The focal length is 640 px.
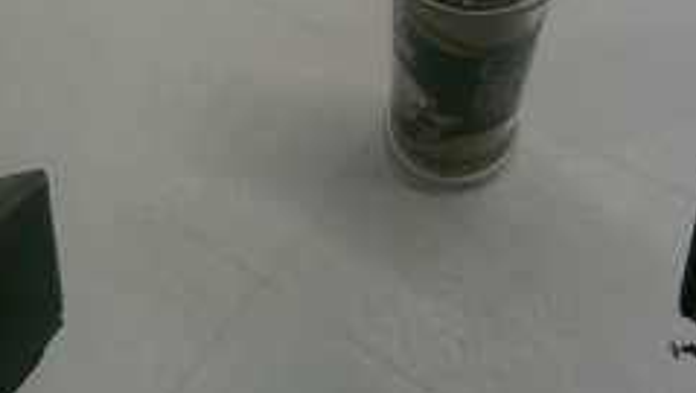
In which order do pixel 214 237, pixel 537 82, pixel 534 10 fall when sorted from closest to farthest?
pixel 534 10
pixel 214 237
pixel 537 82

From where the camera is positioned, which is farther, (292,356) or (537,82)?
(537,82)

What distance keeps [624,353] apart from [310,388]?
3.33 inches

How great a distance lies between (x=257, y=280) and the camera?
0.190m

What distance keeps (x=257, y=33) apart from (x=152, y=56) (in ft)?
0.135

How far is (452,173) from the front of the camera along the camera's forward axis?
7.60 inches

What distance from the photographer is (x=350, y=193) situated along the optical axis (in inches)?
7.99

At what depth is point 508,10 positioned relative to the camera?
135 millimetres

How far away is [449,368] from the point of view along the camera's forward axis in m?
0.176

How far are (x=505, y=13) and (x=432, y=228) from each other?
7.8 cm

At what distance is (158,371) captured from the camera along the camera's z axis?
0.584 feet

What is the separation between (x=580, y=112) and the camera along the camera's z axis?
0.703 feet

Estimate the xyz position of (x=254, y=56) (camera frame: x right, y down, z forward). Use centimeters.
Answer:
(-3.5, -5.3, 23.4)

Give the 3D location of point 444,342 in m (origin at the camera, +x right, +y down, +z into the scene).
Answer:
(0.026, 0.040, 0.179)

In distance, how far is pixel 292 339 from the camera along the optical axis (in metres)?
0.181

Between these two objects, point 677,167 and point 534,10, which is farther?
point 677,167

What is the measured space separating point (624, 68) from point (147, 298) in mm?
176
